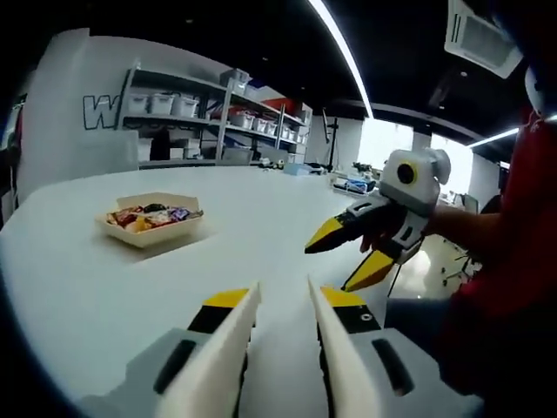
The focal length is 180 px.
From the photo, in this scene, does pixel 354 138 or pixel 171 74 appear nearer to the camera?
pixel 171 74

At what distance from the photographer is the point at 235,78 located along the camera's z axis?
2237 mm

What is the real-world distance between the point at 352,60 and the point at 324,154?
356.3 cm

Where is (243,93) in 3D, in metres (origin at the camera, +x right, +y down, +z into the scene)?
(-0.625, -1.859, 2.490)

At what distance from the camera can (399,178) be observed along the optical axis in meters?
0.176

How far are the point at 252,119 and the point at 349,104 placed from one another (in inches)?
135.12

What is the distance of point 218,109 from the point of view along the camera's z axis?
9.165 ft

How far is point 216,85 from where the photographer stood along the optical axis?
1.999 meters

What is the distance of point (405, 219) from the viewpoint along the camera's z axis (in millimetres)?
179

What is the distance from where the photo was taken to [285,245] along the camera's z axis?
0.300 meters

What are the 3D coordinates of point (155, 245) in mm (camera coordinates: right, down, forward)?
(-186, 53, 220)

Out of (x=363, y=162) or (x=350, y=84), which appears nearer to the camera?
(x=350, y=84)

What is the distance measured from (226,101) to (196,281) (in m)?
2.675

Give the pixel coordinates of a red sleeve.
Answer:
[513,260]

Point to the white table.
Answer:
(261,195)

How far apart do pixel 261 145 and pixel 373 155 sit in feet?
11.224

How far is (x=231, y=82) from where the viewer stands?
6.997 feet

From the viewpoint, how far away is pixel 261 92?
11.758ft

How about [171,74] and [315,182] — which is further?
[171,74]
